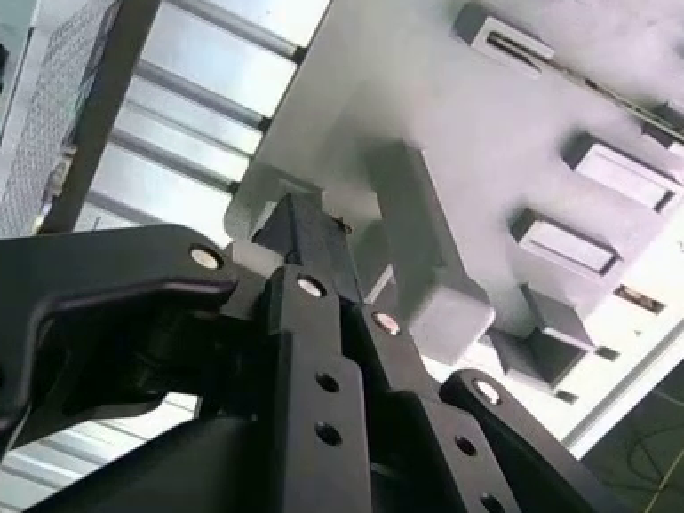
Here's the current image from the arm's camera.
> camera to the spot at pixel (89, 36) longer than camera to the spot at pixel (295, 45)?
no
> Let me know the depth of the spot at pixel (20, 228). I need it in centimeters. Don't use digits.
twenty-eight centimetres
> Which is more close to camera, the spot at pixel (427, 134) or the spot at pixel (299, 366)?
the spot at pixel (299, 366)
> depth of the spot at pixel (146, 270)
I need it in centimeters. Don't use digits.
ten centimetres
